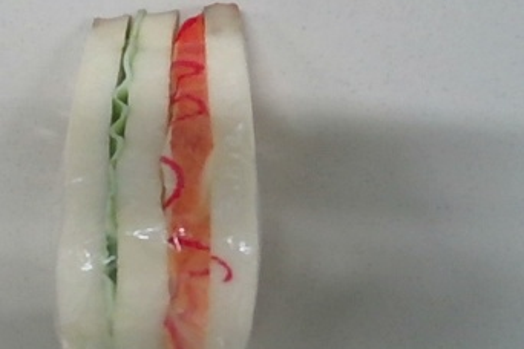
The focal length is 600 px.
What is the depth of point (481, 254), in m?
0.208
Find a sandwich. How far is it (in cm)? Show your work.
Location: (158, 241)
Edges: (57, 282), (258, 282)
Apparent size = 258 - 57 = 201 px
Real size: about 4.5 cm
Distance = focal length * real size / apparent size = 600 * 4.5 / 201 = 13.4 cm
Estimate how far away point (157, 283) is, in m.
0.130
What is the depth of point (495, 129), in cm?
19.5
